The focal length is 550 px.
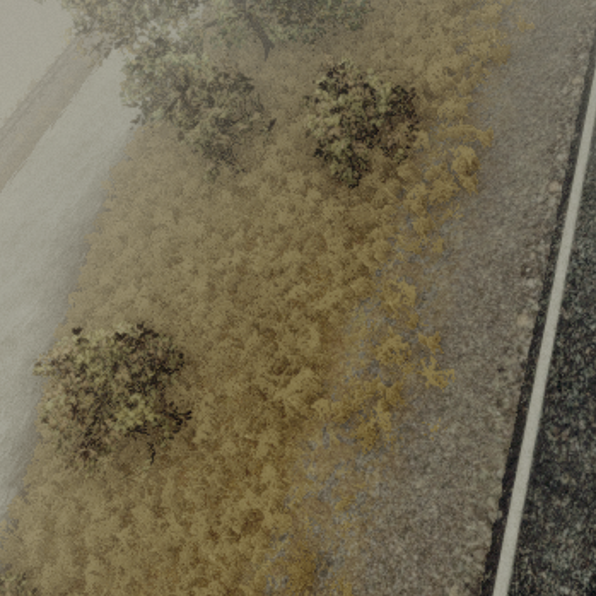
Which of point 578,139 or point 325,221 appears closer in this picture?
point 578,139

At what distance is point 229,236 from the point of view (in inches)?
599

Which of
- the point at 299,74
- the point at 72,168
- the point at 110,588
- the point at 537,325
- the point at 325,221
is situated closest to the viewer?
the point at 537,325

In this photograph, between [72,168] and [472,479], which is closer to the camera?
[472,479]

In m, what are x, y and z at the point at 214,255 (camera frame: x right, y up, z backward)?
(-2.46, 1.28, -15.47)

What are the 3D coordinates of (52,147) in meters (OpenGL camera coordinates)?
(-13.53, 8.27, -27.69)

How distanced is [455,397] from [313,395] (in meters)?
2.66

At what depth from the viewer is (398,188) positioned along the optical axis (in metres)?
13.3

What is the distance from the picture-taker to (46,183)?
25.2 meters

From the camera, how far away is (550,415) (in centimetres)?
908

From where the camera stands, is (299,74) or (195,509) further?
(299,74)

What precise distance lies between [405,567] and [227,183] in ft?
36.4

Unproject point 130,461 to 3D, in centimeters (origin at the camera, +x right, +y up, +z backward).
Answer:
(-394, -373, -1284)

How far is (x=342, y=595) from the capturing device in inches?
368

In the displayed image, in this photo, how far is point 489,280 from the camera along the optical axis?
35.7 ft

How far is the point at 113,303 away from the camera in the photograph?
16.3 meters

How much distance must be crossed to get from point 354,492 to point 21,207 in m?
22.5

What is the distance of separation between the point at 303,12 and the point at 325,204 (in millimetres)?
7042

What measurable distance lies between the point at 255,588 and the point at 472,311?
613 cm

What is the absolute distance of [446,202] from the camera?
12287 mm

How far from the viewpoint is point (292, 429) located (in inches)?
451

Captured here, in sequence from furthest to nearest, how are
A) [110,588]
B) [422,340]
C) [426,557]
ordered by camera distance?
[110,588]
[422,340]
[426,557]

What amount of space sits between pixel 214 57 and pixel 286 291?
13984 millimetres
